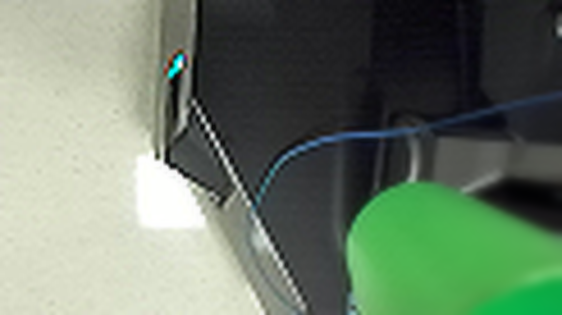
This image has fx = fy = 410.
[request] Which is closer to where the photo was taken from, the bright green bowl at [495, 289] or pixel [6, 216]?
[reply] the bright green bowl at [495, 289]
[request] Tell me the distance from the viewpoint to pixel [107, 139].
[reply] 72.8 centimetres
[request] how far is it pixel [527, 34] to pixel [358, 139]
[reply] 36.4 centimetres
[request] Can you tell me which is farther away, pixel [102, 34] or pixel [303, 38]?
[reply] pixel [102, 34]
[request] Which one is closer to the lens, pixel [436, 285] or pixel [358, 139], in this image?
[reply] pixel [436, 285]
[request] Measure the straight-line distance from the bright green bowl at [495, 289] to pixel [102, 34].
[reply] 73.8 centimetres
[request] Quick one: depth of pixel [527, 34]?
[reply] 63.9 centimetres
